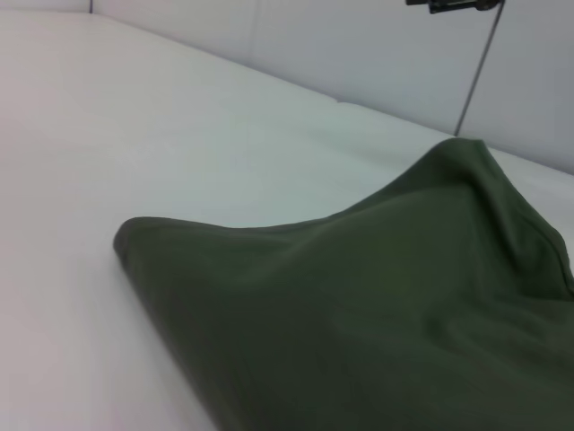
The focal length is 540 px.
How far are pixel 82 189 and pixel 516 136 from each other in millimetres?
595

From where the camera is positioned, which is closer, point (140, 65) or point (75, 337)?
point (75, 337)

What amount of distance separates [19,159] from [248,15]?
1.968 ft

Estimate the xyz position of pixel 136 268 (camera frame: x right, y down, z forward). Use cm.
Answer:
(-7.8, 2.7, 29.8)

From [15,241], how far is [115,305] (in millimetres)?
84

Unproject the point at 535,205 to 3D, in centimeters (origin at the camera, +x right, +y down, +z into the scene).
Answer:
(26.7, -1.5, 57.7)

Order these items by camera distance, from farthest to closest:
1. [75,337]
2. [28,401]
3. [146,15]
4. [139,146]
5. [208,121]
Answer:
[146,15] → [208,121] → [139,146] → [75,337] → [28,401]

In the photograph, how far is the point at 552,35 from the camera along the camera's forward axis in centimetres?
70.0

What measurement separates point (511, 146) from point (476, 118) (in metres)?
0.061

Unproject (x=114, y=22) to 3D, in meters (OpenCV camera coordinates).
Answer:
(-0.319, -0.376, 1.056)

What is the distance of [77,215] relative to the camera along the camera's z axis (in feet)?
1.195

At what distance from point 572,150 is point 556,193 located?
0.132m

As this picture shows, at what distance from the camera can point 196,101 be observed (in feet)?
2.272

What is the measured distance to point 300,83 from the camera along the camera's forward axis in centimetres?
90.9

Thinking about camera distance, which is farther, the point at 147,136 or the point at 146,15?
the point at 146,15

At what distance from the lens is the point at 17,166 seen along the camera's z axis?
0.415 m

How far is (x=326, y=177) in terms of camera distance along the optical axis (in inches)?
20.84

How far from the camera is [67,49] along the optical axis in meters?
0.794

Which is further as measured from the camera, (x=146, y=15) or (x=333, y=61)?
(x=146, y=15)

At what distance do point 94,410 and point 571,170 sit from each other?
0.700 metres

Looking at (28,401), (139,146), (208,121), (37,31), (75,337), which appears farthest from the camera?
(37,31)

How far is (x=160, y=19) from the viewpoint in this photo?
3.376 ft

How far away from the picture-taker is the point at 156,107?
2.064 feet
